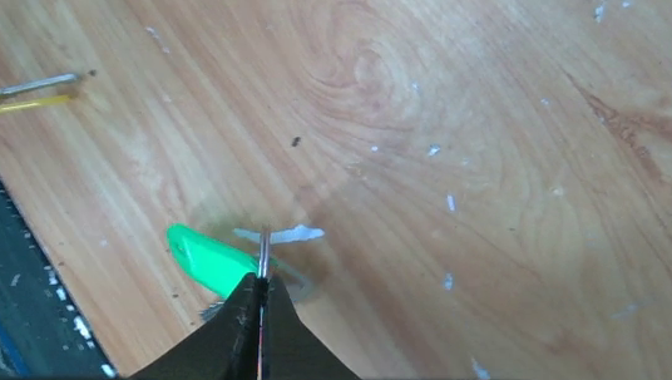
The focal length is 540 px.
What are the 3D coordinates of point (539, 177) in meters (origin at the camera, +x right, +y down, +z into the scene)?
(0.047, -0.003, 0.131)

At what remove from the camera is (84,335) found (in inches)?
8.94

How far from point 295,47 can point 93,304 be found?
5.66 inches

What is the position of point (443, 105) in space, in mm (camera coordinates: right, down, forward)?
(26, -21, 139)

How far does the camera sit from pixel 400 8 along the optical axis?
140 millimetres

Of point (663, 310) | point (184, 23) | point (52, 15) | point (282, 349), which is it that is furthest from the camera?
point (52, 15)

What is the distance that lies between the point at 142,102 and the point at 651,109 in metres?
0.152

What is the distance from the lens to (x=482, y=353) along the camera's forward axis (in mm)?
143

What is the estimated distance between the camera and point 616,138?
0.123 m

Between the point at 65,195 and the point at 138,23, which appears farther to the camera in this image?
the point at 65,195

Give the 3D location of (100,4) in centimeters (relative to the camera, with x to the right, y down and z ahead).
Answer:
(-8.6, -6.8, 19.1)

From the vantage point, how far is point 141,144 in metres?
0.192

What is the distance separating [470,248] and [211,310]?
9.5 centimetres

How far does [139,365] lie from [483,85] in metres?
0.169

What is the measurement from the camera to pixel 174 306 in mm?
196

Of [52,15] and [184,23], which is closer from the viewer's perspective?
[184,23]

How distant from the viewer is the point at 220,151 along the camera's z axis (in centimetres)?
17.5

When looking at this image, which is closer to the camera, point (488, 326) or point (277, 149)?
point (488, 326)

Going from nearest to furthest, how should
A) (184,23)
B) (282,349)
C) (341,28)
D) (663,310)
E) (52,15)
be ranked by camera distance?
1. (282,349)
2. (663,310)
3. (341,28)
4. (184,23)
5. (52,15)

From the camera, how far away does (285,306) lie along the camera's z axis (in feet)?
0.371

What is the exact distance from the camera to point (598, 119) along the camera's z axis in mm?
124

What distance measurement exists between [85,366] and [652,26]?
0.239 meters

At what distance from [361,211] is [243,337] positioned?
68 mm
